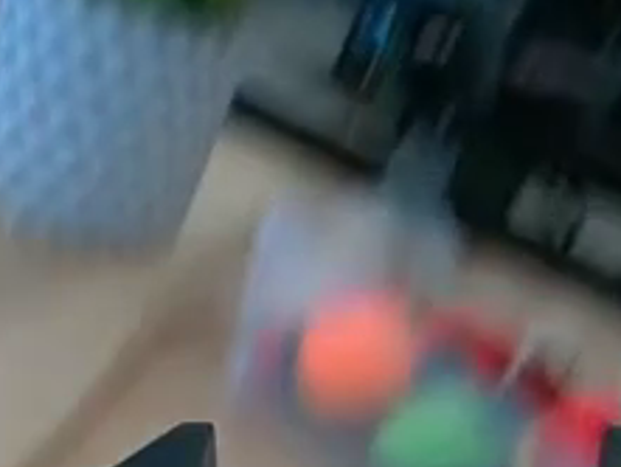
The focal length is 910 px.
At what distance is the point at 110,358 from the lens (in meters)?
0.320

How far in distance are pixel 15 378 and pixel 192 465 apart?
22.1 cm

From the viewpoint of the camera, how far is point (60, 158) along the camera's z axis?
1.283 feet

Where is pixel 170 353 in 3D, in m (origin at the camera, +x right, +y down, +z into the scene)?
(-0.052, 0.044, 0.335)

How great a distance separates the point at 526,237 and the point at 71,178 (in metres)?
0.314

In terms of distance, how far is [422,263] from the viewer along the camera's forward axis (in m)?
0.484

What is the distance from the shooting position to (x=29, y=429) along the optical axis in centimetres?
27.7

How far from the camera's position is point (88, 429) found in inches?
11.30

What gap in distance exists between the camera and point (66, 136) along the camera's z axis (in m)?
0.394

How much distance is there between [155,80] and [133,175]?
4.3cm

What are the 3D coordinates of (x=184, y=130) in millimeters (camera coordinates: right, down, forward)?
(-56, -45, 409)

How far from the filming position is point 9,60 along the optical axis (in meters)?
0.405

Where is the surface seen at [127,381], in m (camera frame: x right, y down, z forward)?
(-0.063, 0.051, 0.313)

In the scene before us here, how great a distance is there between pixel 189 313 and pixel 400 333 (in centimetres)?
8.4

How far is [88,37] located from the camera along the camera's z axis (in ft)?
1.314

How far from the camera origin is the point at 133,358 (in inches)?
12.77

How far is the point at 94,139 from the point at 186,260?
0.065 metres
